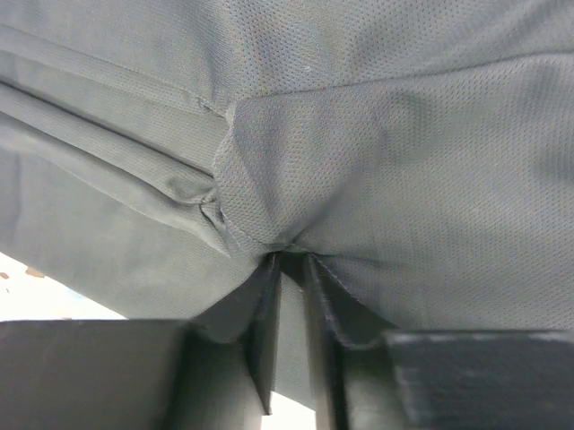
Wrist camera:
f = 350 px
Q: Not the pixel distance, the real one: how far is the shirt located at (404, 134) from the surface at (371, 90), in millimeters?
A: 19 mm
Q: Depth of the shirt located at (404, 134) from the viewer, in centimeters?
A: 12.5 cm
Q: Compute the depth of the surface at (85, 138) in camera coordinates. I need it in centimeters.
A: 17.3 cm
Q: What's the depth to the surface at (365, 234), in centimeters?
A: 14.3 cm
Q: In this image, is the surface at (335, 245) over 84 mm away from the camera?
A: yep
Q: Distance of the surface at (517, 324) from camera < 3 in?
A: nope
